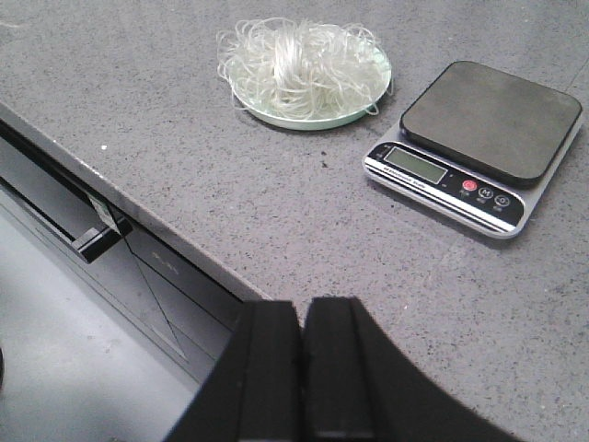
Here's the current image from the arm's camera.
**dist pixel [353, 133] to pixel [152, 405]?
Options: 37.1 inches | 20.9 inches | 65.9 inches | 117.0 inches**
37.1 inches

**Does pixel [326, 42] lie beyond 10 inches of the camera?
Options: Yes | No**
Yes

**Depth estimate for pixel [152, 405], please.
Options: 21.5 inches | 10.5 inches | 5.1 inches | 44.1 inches**
44.1 inches

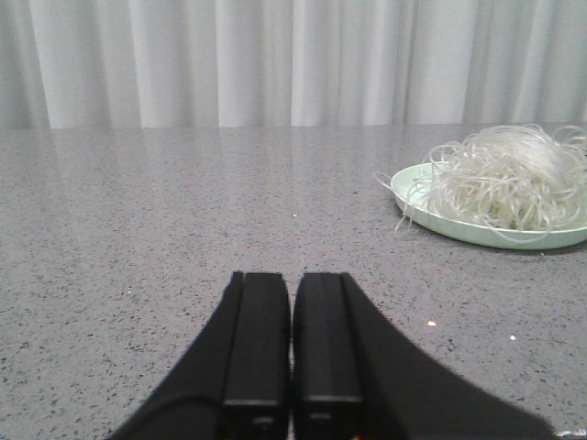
**dist pixel [24, 177] to pixel [339, 322]?
Options: 12.0 inches | 21.6 inches | 38.8 inches**
21.6 inches

**Does pixel [16, 278] lie beyond 6 inches of the camera?
Options: Yes | No**
Yes

**Depth estimate for pixel [95, 109], please.
Options: 30.8 inches | 120.3 inches | 60.8 inches | 237.9 inches**
30.8 inches

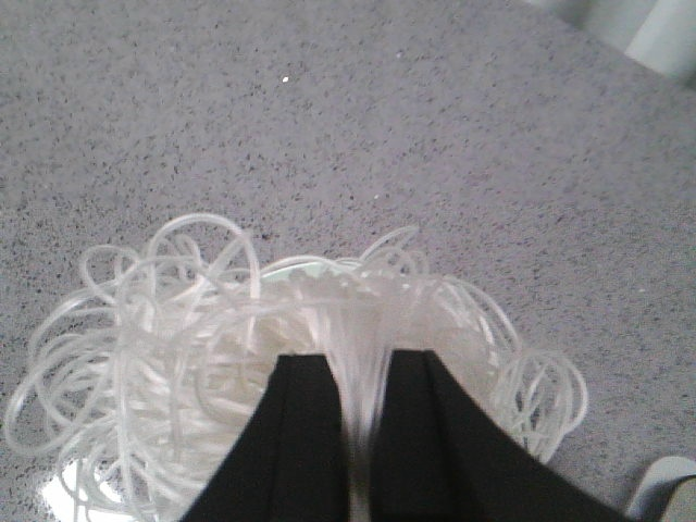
**dist pixel [348, 470] to pixel [682, 317]?
Options: 12.4 inches | 24.1 inches**
12.4 inches

**Does pixel [245, 396] lie beyond 2.4 inches of the camera?
Options: No | Yes**
Yes

**Depth estimate for pixel [141, 59], please.
Options: 41.0 inches | 26.0 inches | 10.4 inches | 16.4 inches**
16.4 inches

